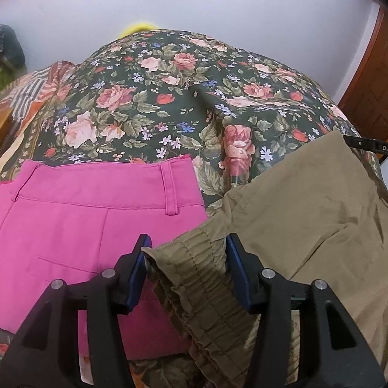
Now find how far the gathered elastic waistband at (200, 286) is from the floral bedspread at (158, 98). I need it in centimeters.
24.9 cm.
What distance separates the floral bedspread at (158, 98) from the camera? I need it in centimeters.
24.2 cm.
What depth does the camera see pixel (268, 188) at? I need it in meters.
0.141 m.
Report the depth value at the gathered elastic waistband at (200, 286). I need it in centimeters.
9.8 cm.
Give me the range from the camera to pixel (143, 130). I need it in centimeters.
21.6 cm.
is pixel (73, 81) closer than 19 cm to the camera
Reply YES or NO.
NO.
